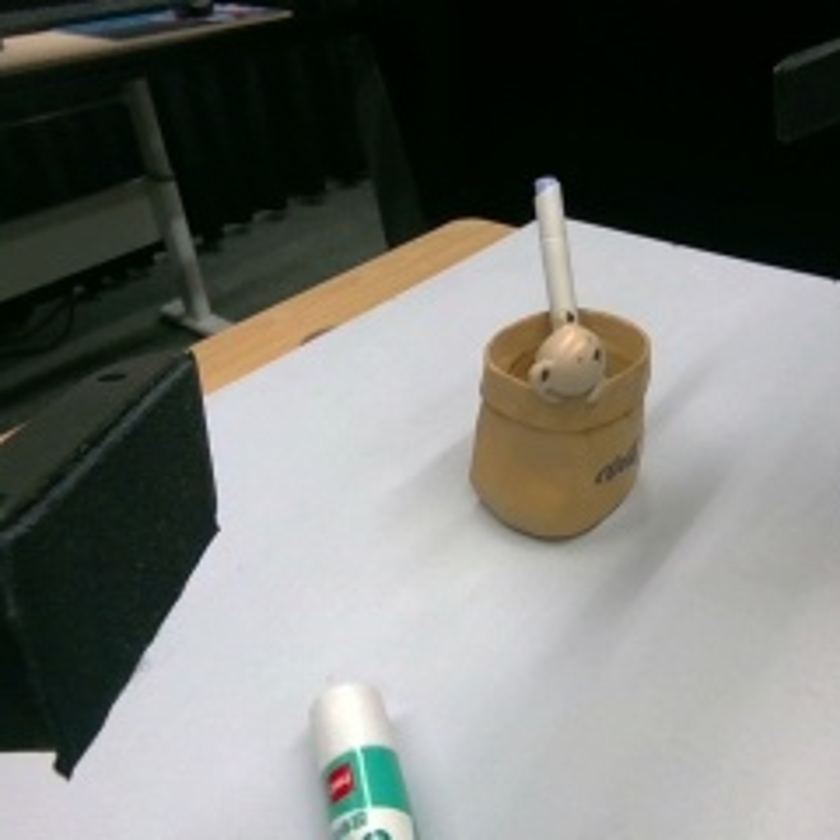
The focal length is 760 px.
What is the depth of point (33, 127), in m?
1.886
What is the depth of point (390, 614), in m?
0.316
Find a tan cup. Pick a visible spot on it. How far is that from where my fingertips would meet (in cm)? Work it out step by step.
Where the fingertips would meet: at (512, 388), depth ≈ 10.8 cm
Tan cup: at (554, 467), depth ≈ 32.2 cm
Forward = object depth - fingertip depth = 32.2 - 10.8 = 21.4 cm
Right of the fingertips ≈ 2.7 cm
Down from the fingertips ≈ 2.4 cm
Total distance = sqrt(forward^2 + right^2 + down^2) = sqrt(21.4^2 + 2.7^2 + 2.4^2) = 21.7 cm
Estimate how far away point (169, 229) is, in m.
1.794
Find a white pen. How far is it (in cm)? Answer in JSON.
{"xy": [547, 190], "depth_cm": 35.3}
